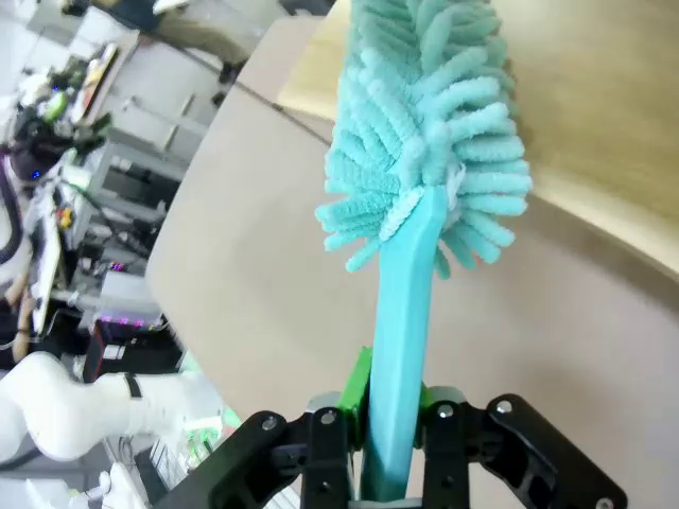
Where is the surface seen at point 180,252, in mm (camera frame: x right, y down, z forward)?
(-259, -20, 629)

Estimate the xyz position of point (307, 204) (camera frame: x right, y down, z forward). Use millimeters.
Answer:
(-30, -74, 468)

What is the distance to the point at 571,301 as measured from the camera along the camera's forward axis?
274 mm

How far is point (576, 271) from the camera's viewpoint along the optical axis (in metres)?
0.275

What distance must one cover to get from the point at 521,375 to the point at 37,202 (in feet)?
9.446

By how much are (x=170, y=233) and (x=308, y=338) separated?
38.4 cm

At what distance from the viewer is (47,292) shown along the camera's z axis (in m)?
1.574

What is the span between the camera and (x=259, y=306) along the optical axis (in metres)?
0.487

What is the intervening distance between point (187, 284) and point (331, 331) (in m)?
0.304

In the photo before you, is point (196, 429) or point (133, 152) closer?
point (196, 429)

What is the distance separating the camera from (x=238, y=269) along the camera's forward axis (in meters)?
0.526

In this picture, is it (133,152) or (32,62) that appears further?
(32,62)

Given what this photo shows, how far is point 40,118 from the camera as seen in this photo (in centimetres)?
37.2

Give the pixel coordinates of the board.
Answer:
(605, 116)

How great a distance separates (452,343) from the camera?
33.1 centimetres

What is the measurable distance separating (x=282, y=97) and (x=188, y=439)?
2.059 ft

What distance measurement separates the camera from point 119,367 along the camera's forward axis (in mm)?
1713

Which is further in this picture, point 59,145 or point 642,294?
point 59,145
